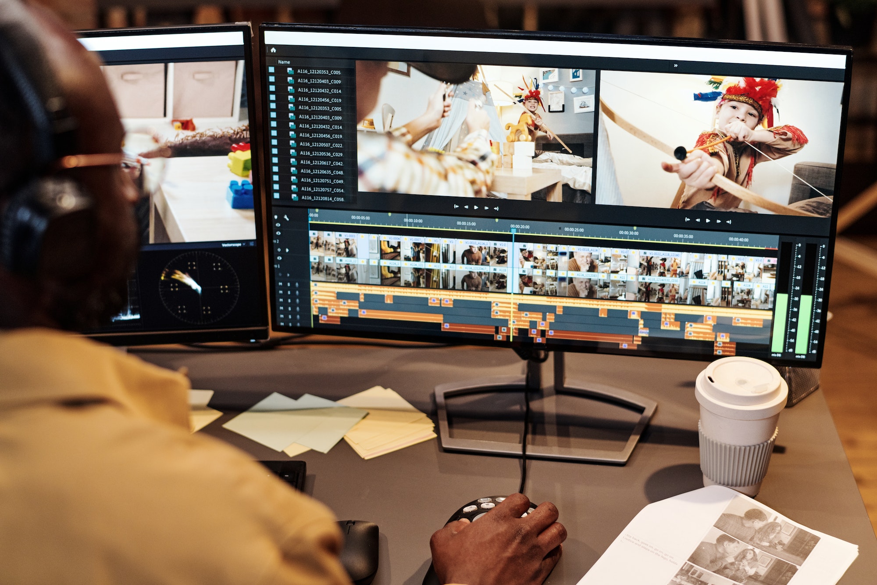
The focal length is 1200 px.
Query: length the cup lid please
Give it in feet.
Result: 0.3
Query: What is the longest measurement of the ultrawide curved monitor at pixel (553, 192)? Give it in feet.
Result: 2.2
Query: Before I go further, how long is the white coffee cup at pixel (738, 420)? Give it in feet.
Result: 0.5
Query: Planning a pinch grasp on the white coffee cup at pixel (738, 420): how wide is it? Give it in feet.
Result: 0.3
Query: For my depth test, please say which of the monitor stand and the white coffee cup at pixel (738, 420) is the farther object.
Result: monitor stand
